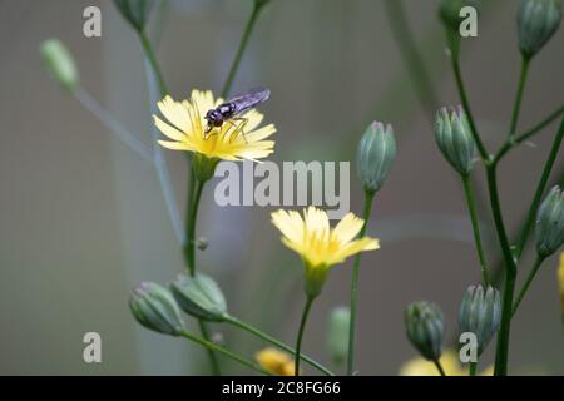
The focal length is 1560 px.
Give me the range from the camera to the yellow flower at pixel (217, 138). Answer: 19.0 cm.
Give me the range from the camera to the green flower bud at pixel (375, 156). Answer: 18.9 cm.
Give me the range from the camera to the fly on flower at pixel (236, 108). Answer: 20.2 cm.
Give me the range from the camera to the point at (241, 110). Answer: 20.3 cm.
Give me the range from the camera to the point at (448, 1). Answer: 18.5 cm.
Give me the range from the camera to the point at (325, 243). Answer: 17.7 cm.
